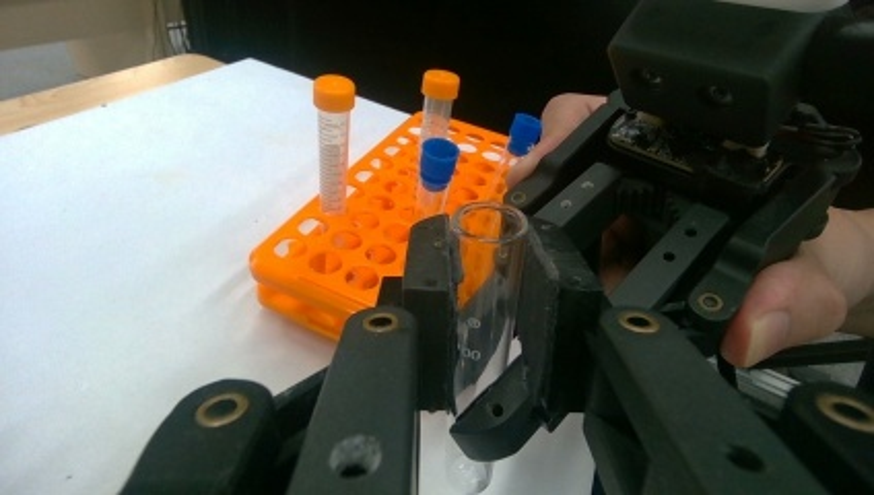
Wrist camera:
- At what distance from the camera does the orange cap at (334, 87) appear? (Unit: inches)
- Approximately 8.8 in
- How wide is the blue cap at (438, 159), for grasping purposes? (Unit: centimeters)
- Approximately 1.4 cm
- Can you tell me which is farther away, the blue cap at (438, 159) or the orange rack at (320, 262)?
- The orange rack
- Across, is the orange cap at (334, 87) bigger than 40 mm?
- No
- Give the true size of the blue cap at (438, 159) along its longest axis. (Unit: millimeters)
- Approximately 21 mm
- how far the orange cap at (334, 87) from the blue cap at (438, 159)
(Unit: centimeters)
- Approximately 7.6 cm
